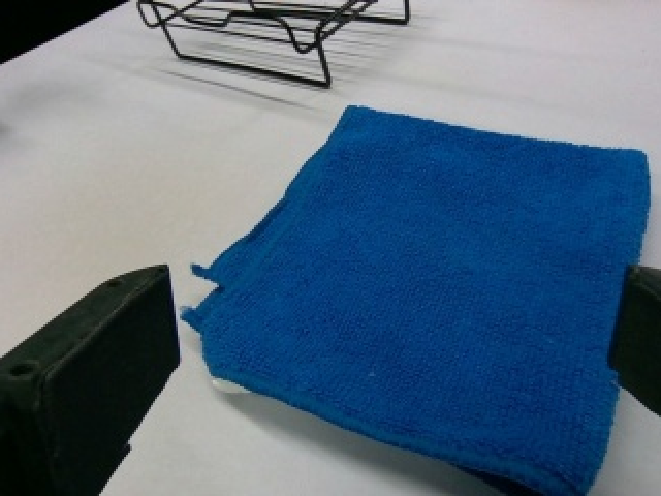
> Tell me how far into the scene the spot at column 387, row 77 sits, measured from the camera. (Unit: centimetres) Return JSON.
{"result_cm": 31.9}
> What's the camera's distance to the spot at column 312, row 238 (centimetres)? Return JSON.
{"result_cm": 20.4}
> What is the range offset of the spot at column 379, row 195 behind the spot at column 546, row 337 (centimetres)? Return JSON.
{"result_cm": 6.0}
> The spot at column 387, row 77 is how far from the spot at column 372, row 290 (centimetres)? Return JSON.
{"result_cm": 19.9}
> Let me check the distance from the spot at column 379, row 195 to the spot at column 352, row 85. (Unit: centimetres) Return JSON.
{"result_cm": 14.4}
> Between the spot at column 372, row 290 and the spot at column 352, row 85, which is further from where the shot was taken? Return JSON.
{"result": "spot at column 352, row 85"}
